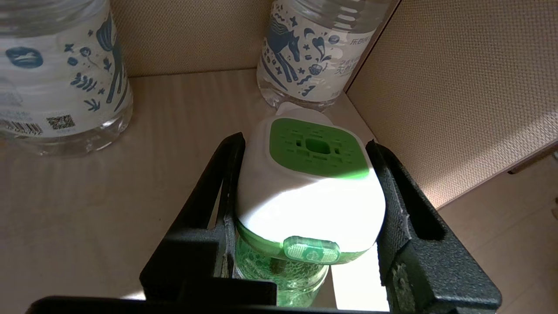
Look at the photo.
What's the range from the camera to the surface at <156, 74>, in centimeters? 21.5 centimeters.
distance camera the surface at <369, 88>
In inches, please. 9.3 inches.
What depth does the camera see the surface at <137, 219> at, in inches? 6.1 inches.
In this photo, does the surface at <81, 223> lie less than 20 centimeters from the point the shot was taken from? Yes.
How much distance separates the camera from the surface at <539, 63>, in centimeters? 13.2 centimeters.
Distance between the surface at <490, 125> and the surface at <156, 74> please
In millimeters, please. 227 millimeters.
